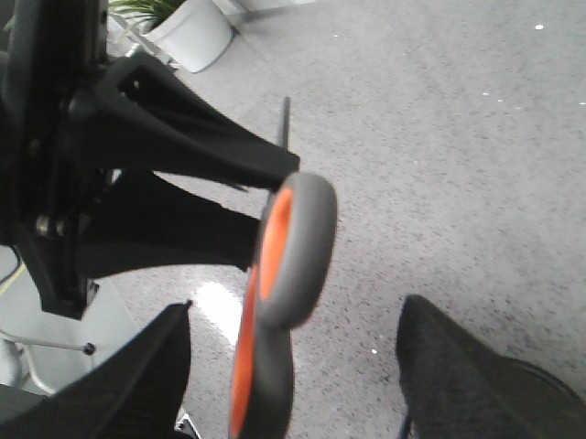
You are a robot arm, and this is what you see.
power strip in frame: No
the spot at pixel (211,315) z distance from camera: 20.2 inches
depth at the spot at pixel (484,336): 12.6 inches
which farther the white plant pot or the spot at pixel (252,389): The white plant pot
